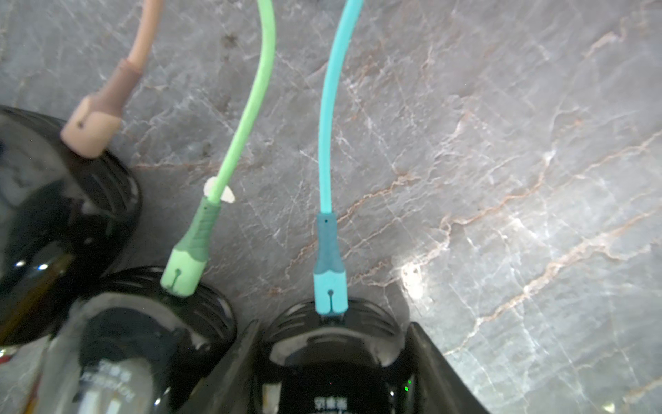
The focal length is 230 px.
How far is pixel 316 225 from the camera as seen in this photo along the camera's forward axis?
0.290ft

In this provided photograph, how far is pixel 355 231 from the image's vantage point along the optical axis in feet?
0.292

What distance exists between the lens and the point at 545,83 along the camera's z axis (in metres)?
0.083

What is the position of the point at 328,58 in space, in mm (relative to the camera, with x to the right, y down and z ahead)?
(-3, -48, 80)

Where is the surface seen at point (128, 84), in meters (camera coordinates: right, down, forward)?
(-0.071, -0.038, 0.079)

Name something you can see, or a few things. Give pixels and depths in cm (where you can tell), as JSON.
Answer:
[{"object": "table", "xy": [502, 179], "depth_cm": 8.7}, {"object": "black shaver", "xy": [333, 376]}, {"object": "teal plug", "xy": [330, 286], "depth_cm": 7.6}, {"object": "green plug", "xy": [183, 266], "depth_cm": 7.6}, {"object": "pink plug", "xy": [91, 125], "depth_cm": 7.0}]

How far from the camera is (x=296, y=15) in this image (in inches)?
3.08

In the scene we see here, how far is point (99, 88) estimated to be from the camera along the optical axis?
78 mm

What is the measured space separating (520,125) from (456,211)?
0.037 metres

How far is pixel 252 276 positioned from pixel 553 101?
0.128m

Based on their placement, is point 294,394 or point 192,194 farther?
point 192,194

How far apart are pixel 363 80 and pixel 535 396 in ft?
0.470

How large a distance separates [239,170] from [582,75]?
5.04 inches

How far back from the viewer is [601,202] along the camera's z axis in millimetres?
90

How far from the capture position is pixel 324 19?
3.10 inches

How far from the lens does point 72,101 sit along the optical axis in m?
0.080

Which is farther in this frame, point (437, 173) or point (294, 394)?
point (437, 173)
